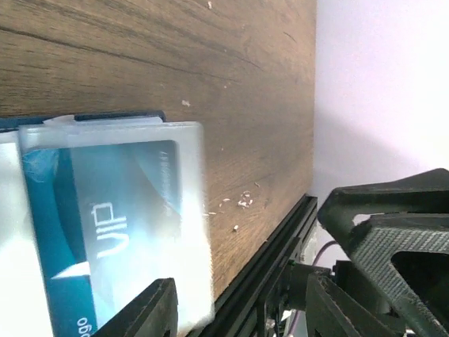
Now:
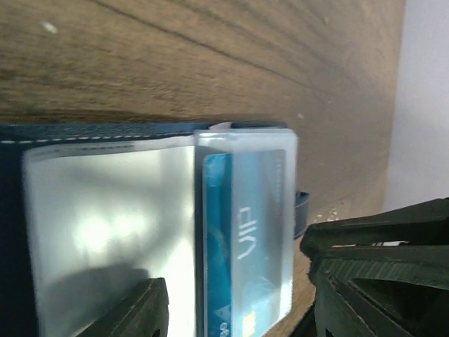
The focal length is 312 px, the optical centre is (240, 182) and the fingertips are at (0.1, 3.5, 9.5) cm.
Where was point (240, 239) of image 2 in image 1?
[99, 236]
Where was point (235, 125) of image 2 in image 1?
[80, 118]
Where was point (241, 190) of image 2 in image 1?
[92, 185]
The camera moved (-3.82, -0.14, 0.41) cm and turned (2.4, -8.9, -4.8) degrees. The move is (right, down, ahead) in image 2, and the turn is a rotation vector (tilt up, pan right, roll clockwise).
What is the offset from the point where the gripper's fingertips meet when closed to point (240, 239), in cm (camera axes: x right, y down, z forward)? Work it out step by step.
Match in image 1: (99, 236)
Lens distortion: small
Corrected for the turn = (99, 236) rotated by (-2.4, 8.9, 4.8) degrees = (149, 237)
Disparity in x = 149 - 240 = -91 px
Pixels from centre = 149 - 240 = -91 px
Depth = (focal length * move right - pixels from centre * move ahead) / disparity = (312 * (-3.82) - (-91) * 0.41) / (-91) = (-1191.84 - (-37.31)) / (-91) = -1154.53 / (-91) = 12.7 cm
Right of the camera = (x - centre x) * depth / focal length = (240 - 240) * 12.7 / 312 = 0.0 cm
Down from the camera = (y - centre y) * depth / focal length = (239 - 182) * 12.7 / 312 = 2.3 cm
Offset = (right, down, depth) - fingertips = (0.0, 2.3, 12.7) - (0.1, 3.5, 9.5) = (-0.1, -1.2, 3.2) cm
Is that point where the fingertips would close? no
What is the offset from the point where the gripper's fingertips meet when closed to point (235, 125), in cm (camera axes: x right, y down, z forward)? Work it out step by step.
Match in image 1: (80, 118)
Lens distortion: small
Corrected for the turn = (80, 118) rotated by (-2.4, 8.9, 4.8) degrees = (143, 125)
Disparity in x = 143 - 235 = -92 px
Pixels from centre = 143 - 240 = -97 px
Depth = (focal length * move right - pixels from centre * move ahead) / disparity = (312 * (-3.82) - (-97) * 0.41) / (-92) = (-1191.84 - (-39.77)) / (-92) = -1152.07 / (-92) = 12.5 cm
Right of the camera = (x - centre x) * depth / focal length = (235 - 240) * 12.5 / 312 = -0.2 cm
Down from the camera = (y - centre y) * depth / focal length = (125 - 182) * 12.5 / 312 = -2.3 cm
Offset = (right, down, depth) - fingertips = (-0.2, -2.3, 12.5) - (0.1, 3.5, 9.5) = (-0.3, -5.8, 3.0) cm
Is that point where the fingertips would close? no
